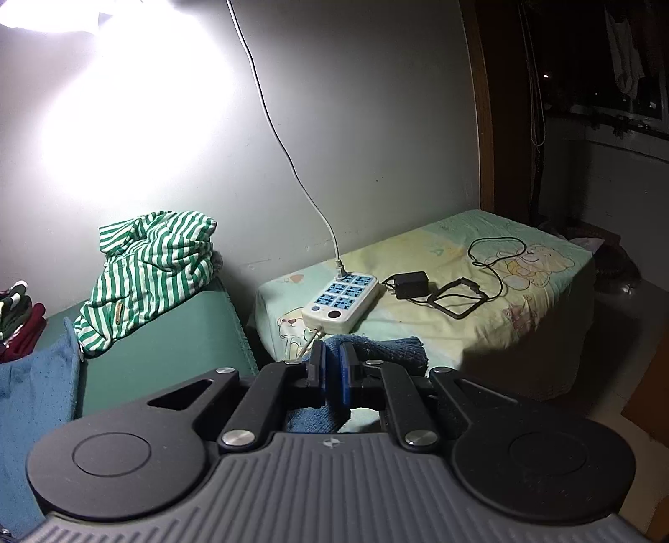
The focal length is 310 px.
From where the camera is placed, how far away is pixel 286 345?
540 mm

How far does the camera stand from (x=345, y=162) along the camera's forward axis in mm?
756

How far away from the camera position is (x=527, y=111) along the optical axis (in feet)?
3.06

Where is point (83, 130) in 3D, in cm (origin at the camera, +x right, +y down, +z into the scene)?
(-52.5, -29.2, 44.5)

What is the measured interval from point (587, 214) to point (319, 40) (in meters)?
2.16

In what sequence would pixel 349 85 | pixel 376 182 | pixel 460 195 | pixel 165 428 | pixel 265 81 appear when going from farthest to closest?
pixel 460 195, pixel 376 182, pixel 349 85, pixel 265 81, pixel 165 428

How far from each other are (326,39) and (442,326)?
70.2cm

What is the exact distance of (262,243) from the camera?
73.1 cm

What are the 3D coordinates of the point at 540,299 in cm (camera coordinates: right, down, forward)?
(42.3, 6.2, 52.4)

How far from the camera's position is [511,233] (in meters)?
0.78

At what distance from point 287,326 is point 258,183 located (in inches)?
13.00

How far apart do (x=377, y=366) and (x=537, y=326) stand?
57.7 centimetres

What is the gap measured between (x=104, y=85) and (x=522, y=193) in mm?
1408

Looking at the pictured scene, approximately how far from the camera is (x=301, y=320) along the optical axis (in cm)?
58.9

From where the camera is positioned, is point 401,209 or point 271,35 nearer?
point 271,35

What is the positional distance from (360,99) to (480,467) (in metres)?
0.82

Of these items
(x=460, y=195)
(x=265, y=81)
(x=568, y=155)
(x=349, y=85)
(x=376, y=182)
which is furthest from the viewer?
(x=568, y=155)

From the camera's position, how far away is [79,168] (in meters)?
0.47

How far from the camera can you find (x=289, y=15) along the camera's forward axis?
1.787 feet

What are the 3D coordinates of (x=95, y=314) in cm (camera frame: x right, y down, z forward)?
(-40.2, 7.7, 41.0)

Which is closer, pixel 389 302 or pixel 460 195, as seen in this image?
pixel 389 302

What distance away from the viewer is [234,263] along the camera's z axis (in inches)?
28.16

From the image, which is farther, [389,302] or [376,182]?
[376,182]
